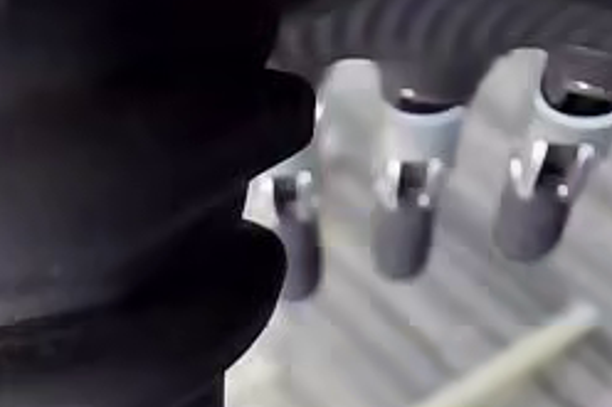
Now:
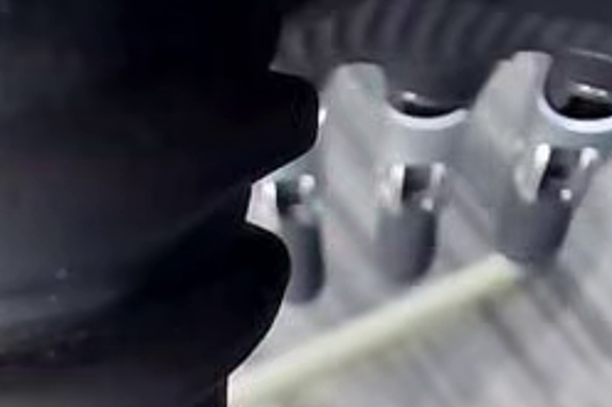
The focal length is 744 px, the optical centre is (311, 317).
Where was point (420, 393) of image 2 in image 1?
out of view
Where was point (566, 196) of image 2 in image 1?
on the gripper
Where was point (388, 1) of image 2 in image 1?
on the gripper
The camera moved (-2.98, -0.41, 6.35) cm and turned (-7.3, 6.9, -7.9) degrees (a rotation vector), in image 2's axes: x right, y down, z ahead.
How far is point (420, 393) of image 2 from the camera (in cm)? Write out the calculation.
Match in image 1: out of view, so can't triangulate
Depth ~ 92.2 cm
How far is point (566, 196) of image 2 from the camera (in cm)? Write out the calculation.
Match in image 1: it moves with the camera, so can't triangulate
Depth ~ 16.4 cm
